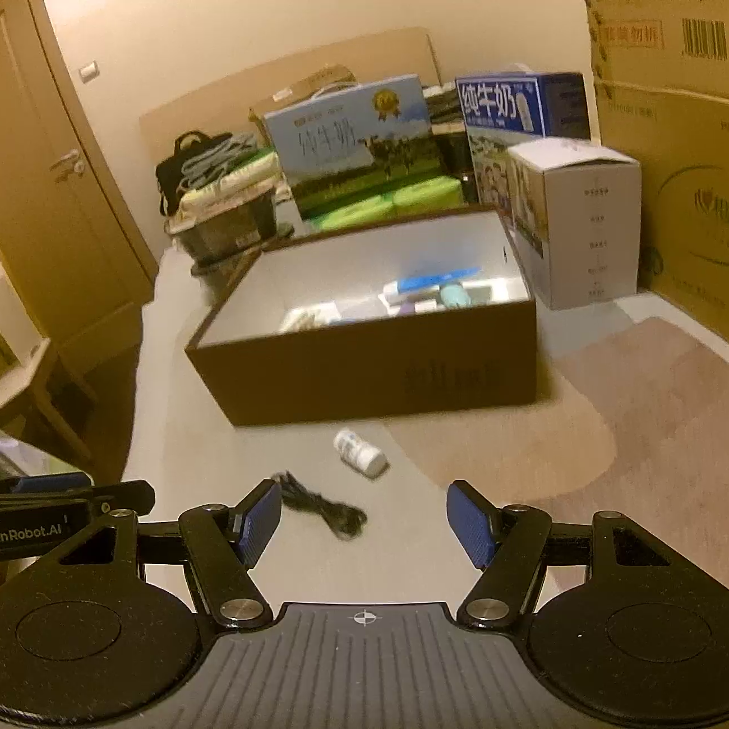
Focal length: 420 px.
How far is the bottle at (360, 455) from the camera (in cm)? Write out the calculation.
True size ≈ 5.5 cm
Edges: (334, 438), (385, 471)
Size in the image = √((385 − 334)² + (471 − 438)²) = 61 px
Distance from the camera = focal length × true size ÷ size in the image = 420 × 5.5 ÷ 61 = 37.9 cm
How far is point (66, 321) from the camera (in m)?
1.67
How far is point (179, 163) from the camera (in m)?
1.36
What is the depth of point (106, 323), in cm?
176.6
